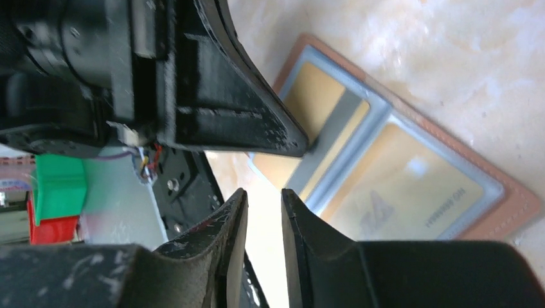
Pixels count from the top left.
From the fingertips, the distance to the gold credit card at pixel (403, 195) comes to 0.076 m.
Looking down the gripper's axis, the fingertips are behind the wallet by 0.008 m.
